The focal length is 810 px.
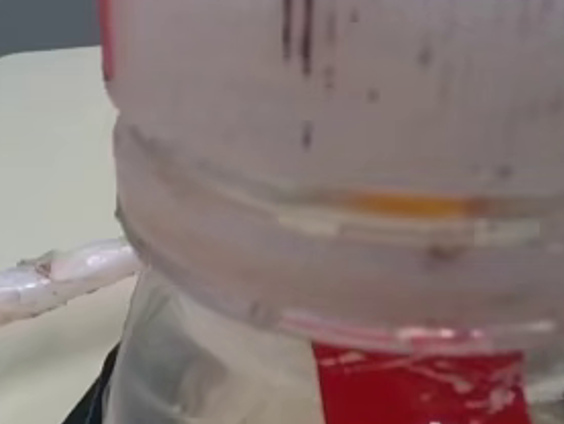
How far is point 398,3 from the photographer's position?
0.216 feet

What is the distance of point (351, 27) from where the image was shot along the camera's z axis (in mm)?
68

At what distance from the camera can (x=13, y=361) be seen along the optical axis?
0.248 meters

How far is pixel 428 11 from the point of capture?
0.066m

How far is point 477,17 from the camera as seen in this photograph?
66mm

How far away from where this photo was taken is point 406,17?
0.218ft
